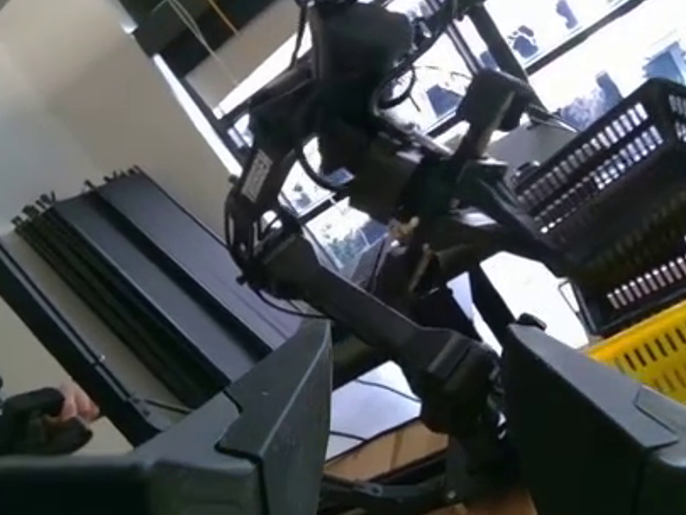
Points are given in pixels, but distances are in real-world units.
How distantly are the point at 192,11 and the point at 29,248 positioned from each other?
63.65 inches

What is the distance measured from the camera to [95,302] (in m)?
2.637

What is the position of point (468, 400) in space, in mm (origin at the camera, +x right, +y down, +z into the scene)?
(128, 145, 555)

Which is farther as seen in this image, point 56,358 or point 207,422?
point 56,358

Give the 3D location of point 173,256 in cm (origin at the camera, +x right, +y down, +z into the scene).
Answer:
(-91.4, -0.6, 302.7)

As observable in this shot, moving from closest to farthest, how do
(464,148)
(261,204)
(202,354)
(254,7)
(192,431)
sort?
(192,431) → (464,148) → (261,204) → (202,354) → (254,7)

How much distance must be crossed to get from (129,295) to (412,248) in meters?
2.509

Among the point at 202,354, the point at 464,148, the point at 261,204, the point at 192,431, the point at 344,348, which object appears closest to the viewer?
the point at 192,431

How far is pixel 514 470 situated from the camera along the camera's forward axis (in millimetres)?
588

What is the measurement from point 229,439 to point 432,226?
1.242ft

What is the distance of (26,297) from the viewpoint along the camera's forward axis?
2.086 ft

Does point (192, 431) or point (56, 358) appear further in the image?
point (56, 358)

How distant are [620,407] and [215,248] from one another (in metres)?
3.364

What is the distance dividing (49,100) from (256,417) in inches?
146.21

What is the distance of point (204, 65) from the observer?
11.079 feet

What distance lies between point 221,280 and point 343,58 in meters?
2.872

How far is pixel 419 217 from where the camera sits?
17.03 inches

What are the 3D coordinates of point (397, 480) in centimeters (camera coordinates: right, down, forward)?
(7.1, 28.7, 71.0)

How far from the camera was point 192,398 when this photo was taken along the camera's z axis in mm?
2792

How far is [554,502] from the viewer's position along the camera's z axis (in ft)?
0.268

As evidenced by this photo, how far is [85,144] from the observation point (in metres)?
3.292

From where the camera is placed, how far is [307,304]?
0.659 meters

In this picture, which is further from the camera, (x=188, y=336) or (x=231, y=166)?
(x=231, y=166)
